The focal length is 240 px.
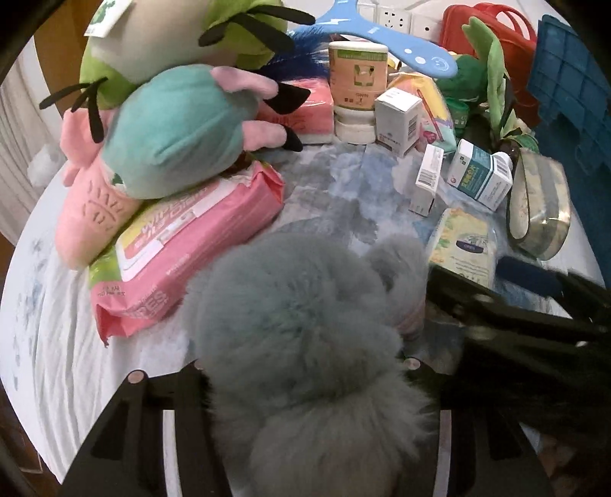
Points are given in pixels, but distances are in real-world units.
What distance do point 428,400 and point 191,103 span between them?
14.7 centimetres

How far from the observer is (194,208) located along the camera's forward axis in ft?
0.385

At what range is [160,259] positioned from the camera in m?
0.103

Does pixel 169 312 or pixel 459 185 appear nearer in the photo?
pixel 169 312

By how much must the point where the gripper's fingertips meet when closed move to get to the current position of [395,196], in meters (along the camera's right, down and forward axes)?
(0.067, -0.081, 0.031)

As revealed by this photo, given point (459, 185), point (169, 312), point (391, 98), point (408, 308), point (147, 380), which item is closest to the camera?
point (147, 380)

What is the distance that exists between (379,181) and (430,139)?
71 millimetres

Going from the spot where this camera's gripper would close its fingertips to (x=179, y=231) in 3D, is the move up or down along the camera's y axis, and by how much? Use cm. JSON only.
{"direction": "up", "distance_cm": 4.9}

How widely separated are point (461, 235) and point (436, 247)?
0.070ft

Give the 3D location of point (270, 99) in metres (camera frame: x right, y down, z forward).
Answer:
(-0.020, -0.092, 0.114)

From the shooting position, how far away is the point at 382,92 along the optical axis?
147mm

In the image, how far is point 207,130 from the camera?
0.093 meters

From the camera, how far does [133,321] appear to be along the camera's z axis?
0.099 m

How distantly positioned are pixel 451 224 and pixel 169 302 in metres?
0.174

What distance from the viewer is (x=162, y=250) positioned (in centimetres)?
10.6

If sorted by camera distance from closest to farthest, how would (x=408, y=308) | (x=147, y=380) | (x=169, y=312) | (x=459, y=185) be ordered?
(x=147, y=380)
(x=408, y=308)
(x=169, y=312)
(x=459, y=185)

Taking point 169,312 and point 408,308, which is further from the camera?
point 169,312

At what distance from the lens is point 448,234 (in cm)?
12.6

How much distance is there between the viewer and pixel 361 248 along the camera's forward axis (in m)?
0.140

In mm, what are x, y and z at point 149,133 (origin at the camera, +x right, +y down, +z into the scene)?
(-71, -57, 79)

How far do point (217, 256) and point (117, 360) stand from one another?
10.1cm

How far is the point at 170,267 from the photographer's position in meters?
0.101

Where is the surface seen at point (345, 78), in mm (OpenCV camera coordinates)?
(32, -140, 142)

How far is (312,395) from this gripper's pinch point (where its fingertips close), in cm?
7.2

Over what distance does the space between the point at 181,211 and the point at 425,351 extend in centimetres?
15.4

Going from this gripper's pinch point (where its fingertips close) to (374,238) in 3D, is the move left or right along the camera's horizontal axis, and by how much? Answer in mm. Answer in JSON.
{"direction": "right", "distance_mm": 44}

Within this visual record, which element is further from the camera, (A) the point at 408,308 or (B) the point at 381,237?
(B) the point at 381,237
